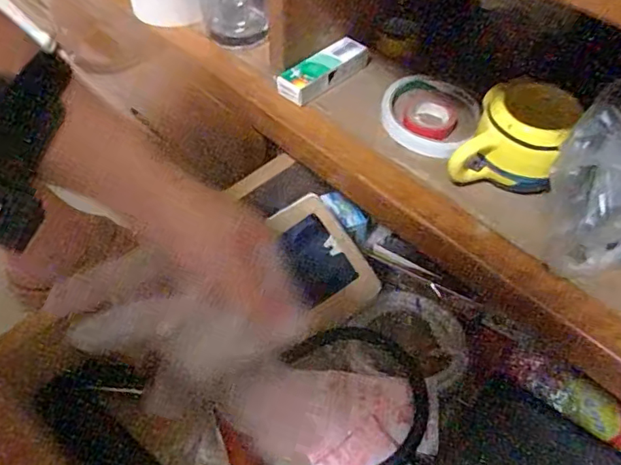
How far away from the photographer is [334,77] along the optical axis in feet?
1.541

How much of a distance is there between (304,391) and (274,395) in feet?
0.089

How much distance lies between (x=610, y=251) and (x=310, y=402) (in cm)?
26.2

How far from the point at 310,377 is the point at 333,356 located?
27 mm

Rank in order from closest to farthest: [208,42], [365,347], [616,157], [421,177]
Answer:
[616,157] → [421,177] → [365,347] → [208,42]

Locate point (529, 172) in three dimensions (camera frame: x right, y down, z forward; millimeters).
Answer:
(159, -43, 380)

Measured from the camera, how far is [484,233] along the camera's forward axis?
384mm

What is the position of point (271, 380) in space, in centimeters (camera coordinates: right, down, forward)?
(-3.5, 13.2, 46.6)

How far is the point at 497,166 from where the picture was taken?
38.7cm

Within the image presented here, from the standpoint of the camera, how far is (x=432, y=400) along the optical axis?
0.434m

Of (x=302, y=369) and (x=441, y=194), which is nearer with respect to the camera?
(x=441, y=194)

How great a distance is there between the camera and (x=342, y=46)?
19.53 inches

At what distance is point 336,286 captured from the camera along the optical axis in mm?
483

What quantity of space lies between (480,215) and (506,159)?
0.045 m

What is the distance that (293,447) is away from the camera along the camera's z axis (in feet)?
1.444

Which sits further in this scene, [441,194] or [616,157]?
[441,194]

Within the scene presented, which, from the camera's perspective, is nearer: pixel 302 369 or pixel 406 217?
pixel 406 217

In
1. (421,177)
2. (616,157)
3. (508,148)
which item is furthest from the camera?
(421,177)

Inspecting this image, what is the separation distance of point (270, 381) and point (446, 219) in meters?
0.211

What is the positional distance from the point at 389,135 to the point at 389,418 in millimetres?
236

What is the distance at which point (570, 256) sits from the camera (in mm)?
361

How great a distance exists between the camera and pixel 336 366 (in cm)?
46.0

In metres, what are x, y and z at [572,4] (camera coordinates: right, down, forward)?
(0.112, -0.098, 0.224)
